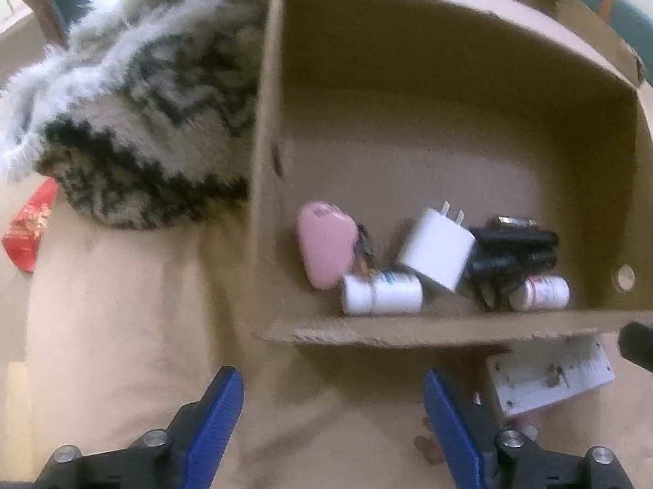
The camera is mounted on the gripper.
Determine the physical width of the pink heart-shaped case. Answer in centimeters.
It's about 3.4 cm across.
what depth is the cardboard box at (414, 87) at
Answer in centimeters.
Its depth is about 22.4 cm.
